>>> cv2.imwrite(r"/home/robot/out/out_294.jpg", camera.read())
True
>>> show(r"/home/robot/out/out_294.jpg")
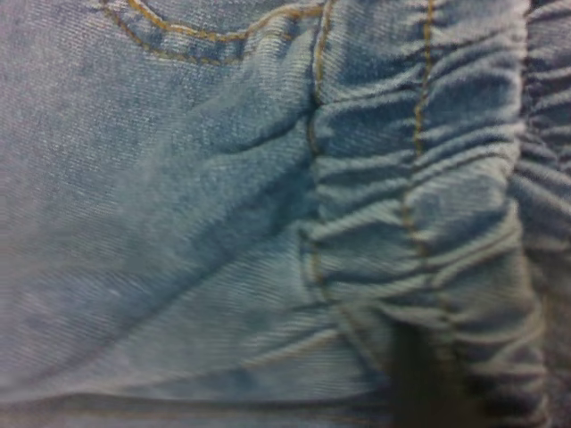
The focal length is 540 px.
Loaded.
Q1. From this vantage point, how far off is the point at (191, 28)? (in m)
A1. 0.143 m

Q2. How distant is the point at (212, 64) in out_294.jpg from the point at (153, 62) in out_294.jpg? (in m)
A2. 0.017 m

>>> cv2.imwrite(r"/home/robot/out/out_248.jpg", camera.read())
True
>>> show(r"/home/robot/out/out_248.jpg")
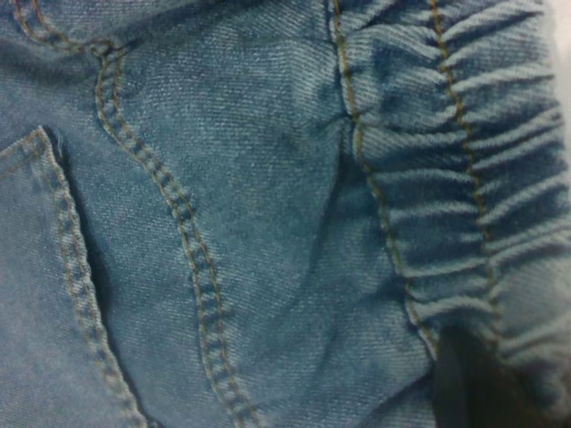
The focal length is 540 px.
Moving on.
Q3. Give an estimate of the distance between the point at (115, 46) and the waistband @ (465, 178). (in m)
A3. 0.092 m

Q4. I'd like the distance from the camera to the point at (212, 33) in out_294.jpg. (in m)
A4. 0.141 m

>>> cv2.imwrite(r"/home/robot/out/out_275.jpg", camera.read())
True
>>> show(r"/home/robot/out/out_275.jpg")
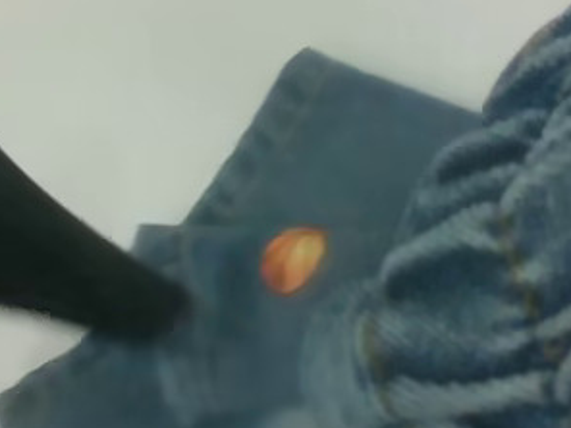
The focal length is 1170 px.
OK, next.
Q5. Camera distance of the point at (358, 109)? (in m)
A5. 0.394 m

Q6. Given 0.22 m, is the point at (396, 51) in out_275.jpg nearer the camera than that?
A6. no

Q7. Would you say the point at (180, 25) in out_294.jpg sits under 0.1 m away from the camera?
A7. no

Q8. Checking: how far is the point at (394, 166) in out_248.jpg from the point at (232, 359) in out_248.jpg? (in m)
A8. 0.067 m

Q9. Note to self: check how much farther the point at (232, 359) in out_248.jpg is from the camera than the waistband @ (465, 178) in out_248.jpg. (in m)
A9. 0.028 m

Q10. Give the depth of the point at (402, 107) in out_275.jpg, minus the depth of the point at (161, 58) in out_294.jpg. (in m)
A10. 0.240 m

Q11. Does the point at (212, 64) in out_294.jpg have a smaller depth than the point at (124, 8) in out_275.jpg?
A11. yes

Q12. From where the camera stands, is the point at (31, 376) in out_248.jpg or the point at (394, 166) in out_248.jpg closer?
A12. the point at (394, 166) in out_248.jpg

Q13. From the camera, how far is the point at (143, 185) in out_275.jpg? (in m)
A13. 0.445 m

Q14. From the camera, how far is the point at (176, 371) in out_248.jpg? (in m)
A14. 0.155 m

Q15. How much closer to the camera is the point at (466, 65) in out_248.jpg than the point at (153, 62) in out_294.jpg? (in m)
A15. 0.033 m

